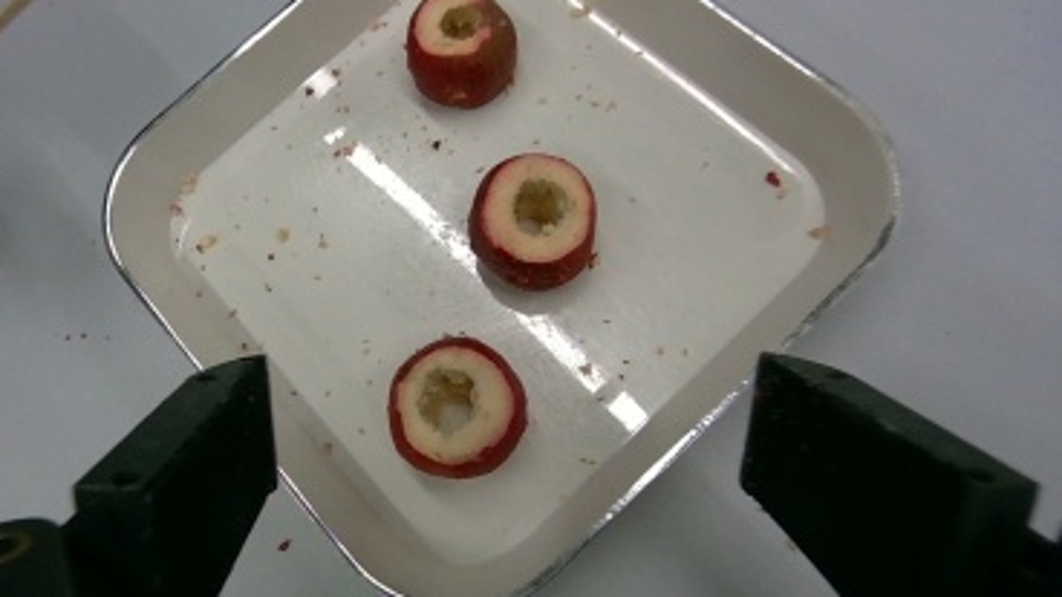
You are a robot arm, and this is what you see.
If the robot shifts sideways to the camera's left, does it go toward or away from the tray at (292, 183)? -> Toward.
If you were aiming the camera, would you swing it left or right to put the tray at (292, 183) dead centre? -> Left.
